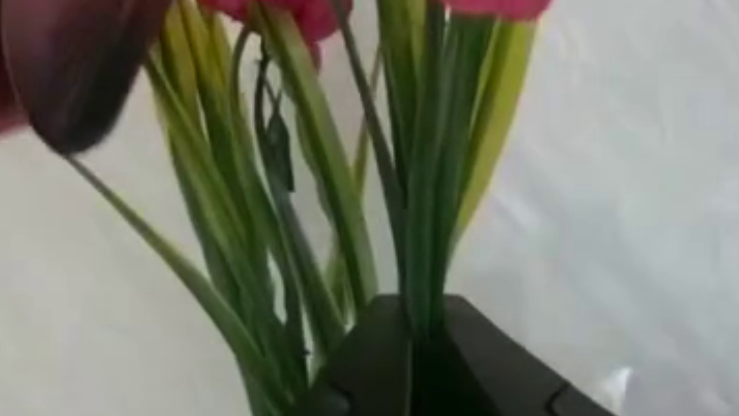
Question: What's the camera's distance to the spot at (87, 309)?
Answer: Approx. 23.0 centimetres.

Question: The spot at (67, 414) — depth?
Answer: Approx. 22.8 centimetres.

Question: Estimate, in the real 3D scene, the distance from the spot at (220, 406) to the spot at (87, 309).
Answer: Approx. 5.7 centimetres.

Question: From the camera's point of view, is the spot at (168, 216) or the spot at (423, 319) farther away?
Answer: The spot at (168, 216).

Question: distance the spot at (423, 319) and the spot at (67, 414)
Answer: Approx. 18.3 centimetres.

